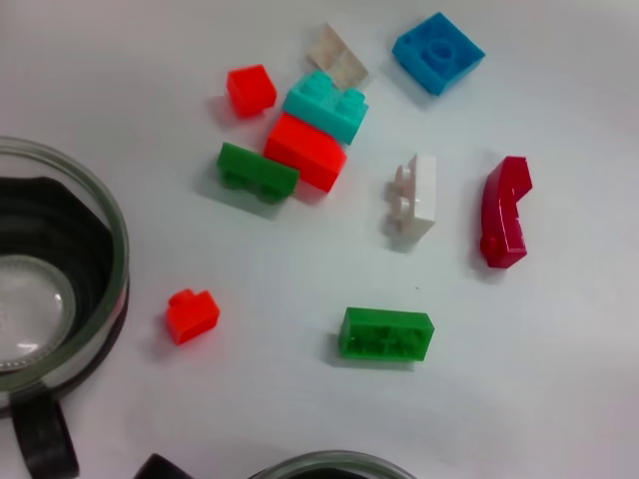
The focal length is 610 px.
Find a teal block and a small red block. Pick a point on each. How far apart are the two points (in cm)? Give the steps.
Teal block: at (335, 112), depth ≈ 24.2 cm
Small red block: at (194, 313), depth ≈ 20.3 cm
Difference across the image ≈ 9.0 cm
Depth difference = 24.2 - 20.3 = 3.9 cm
Distance = √(difference across the image² + depth difference²) = √(9.0² + 3.9²) = 9.8 cm
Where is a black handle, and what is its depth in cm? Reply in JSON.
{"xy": [43, 436], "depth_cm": 15.9}
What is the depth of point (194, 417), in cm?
20.3
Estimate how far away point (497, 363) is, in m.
0.237
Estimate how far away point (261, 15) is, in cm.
28.2
